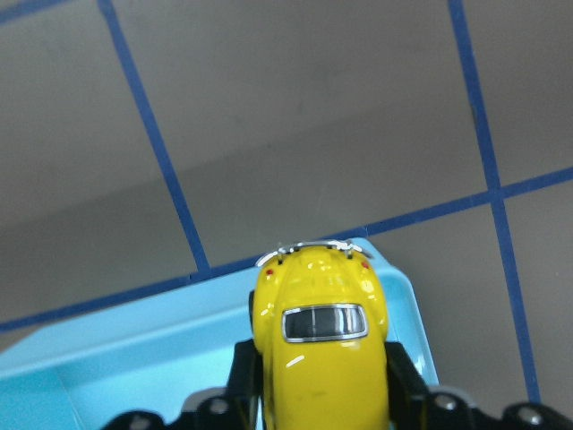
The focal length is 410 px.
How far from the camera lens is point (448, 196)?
0.323m

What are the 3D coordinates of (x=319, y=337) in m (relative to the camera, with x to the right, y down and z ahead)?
(0.008, 0.039, 0.128)

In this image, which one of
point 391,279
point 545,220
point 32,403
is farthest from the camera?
point 32,403

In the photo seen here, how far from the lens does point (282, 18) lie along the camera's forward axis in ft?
0.985

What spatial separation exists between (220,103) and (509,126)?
8.60 inches

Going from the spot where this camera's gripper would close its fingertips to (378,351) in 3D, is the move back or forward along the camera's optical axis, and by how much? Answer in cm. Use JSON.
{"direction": "back", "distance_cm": 2.7}

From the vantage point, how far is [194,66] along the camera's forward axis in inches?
12.25

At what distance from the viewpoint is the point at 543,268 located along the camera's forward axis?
0.334m

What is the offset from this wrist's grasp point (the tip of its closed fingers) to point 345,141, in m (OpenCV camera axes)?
(0.030, -0.115, 0.158)

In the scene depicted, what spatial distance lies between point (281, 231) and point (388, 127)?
0.116m

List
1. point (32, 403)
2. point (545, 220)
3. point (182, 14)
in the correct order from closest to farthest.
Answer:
point (182, 14) < point (545, 220) < point (32, 403)

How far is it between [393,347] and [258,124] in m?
0.214

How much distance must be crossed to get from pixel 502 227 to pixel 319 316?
0.831 ft

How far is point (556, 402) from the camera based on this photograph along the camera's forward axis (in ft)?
1.186

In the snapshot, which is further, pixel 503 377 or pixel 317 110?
pixel 503 377

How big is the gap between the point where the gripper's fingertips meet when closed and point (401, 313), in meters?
0.144

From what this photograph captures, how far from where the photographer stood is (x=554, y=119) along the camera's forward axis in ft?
1.011

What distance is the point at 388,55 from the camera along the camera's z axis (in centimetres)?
30.2

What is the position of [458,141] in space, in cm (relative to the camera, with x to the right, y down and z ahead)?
(12.6, -5.3, 31.3)

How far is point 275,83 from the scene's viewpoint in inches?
12.23

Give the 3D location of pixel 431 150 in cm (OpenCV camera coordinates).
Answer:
(10.7, -4.7, 31.6)

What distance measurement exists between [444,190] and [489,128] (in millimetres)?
56

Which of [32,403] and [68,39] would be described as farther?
[32,403]

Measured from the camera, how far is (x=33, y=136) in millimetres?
330

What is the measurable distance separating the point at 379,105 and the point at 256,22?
0.108m

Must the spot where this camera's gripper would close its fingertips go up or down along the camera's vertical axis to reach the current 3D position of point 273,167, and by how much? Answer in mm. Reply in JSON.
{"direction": "up", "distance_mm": 95}

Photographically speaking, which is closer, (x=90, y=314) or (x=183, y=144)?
(x=183, y=144)
